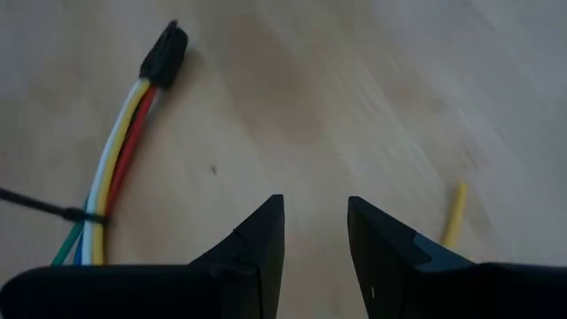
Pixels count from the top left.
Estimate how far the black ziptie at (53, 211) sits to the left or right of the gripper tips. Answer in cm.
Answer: left 15.2
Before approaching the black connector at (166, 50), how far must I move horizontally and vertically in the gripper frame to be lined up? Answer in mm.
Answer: left 87, up 57
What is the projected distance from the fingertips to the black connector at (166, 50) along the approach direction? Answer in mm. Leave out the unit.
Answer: 102
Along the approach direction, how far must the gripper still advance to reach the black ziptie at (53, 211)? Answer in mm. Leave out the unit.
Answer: 56
